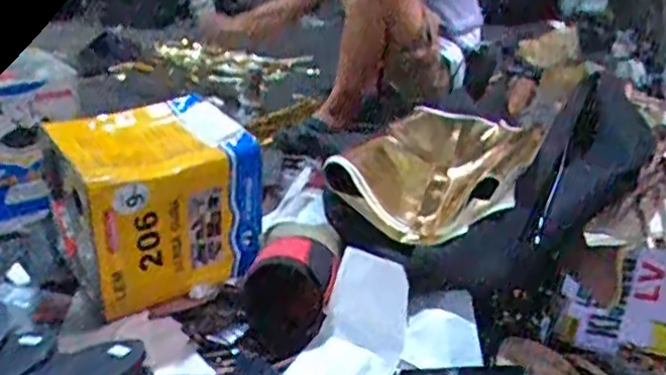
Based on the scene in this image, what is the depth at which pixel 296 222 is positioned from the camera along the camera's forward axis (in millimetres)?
1044

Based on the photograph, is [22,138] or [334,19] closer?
[22,138]

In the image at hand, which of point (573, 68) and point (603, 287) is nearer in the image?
point (603, 287)

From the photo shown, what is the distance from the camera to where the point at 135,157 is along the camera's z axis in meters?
0.96

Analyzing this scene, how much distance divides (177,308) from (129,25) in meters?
1.61

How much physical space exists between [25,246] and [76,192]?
30.4 centimetres

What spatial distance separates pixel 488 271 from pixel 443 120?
0.63 m

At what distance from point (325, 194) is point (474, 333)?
0.33 metres

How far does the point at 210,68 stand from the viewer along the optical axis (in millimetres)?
2491

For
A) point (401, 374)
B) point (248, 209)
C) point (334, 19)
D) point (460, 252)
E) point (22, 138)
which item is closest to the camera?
point (401, 374)

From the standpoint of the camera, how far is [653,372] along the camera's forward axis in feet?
2.78

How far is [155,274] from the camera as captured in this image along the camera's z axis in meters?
0.97

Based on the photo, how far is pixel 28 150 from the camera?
123.3 centimetres

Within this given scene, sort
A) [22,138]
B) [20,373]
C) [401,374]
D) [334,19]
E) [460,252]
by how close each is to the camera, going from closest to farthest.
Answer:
1. [20,373]
2. [401,374]
3. [460,252]
4. [22,138]
5. [334,19]

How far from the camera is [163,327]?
955 millimetres

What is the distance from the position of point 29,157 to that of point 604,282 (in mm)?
1003

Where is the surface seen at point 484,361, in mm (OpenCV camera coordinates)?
(188, 216, 831)

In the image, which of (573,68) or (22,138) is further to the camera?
(573,68)

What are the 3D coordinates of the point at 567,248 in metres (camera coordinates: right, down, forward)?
(0.291, 0.076, 0.831)

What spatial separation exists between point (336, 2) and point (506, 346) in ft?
4.51

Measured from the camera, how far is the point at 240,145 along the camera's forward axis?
99.2 cm

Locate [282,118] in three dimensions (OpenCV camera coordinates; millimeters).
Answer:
(-142, -193, 1867)

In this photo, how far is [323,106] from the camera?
1768 millimetres
